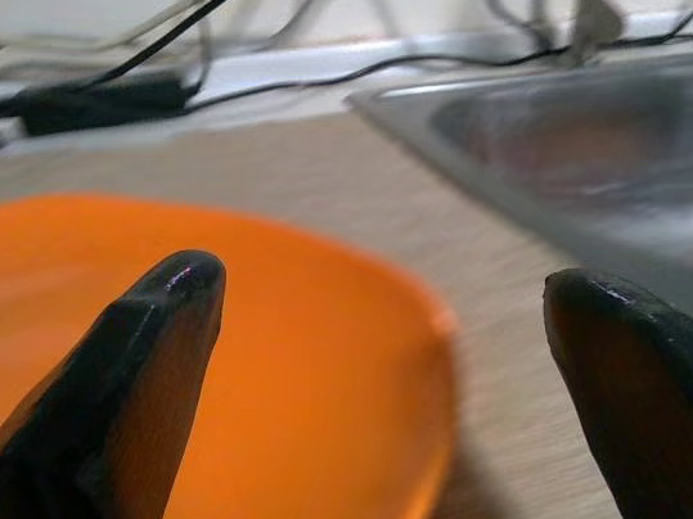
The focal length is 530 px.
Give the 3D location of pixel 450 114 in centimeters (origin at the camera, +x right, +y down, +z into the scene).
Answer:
(8.8, -12.2, 43.7)

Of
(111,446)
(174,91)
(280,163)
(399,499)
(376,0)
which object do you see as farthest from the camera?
(376,0)

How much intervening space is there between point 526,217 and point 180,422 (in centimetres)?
19.8

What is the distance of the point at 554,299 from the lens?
0.096m

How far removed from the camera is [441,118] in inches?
16.77

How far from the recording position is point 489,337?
6.37 inches

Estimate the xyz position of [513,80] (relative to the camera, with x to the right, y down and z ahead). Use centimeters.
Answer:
(15.6, -16.7, 47.7)

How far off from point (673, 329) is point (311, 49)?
0.491 metres

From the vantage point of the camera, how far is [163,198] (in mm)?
288

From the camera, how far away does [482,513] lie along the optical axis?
11.2 cm

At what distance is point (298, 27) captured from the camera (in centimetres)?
49.4

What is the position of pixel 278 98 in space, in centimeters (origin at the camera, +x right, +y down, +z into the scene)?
(-6.3, -14.8, 47.2)

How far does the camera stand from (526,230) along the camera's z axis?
0.226m

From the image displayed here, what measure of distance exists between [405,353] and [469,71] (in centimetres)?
44.6

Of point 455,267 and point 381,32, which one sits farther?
point 381,32

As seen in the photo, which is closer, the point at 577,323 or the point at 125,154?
the point at 577,323

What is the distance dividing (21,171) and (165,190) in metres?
0.126

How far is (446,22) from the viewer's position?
0.530 m

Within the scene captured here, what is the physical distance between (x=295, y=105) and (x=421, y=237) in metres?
0.262

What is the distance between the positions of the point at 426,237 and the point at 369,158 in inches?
4.45

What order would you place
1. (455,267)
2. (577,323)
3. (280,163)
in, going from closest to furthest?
(577,323) → (455,267) → (280,163)

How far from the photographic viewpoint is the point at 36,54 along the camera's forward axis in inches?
17.18

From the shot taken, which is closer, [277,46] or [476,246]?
[476,246]
